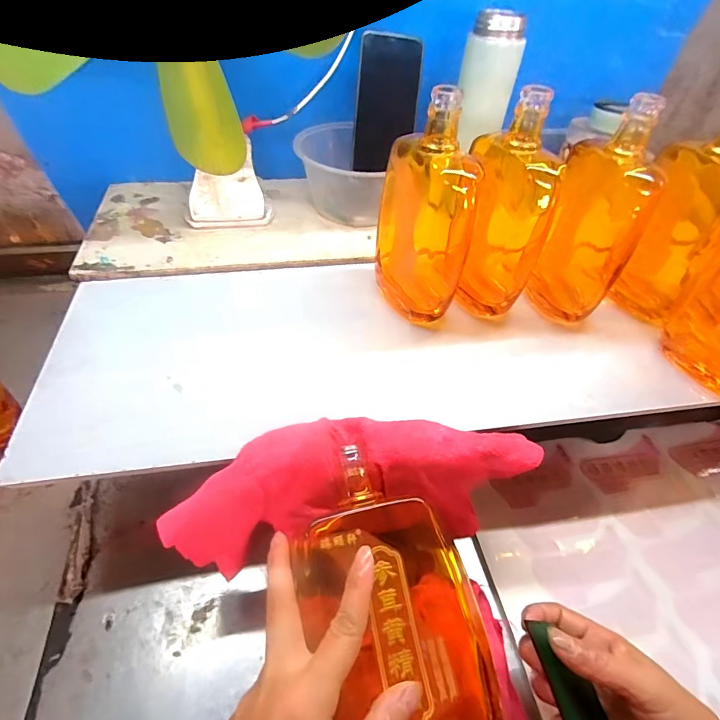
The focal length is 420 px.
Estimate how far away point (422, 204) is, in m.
0.36
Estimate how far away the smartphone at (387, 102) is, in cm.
52.6
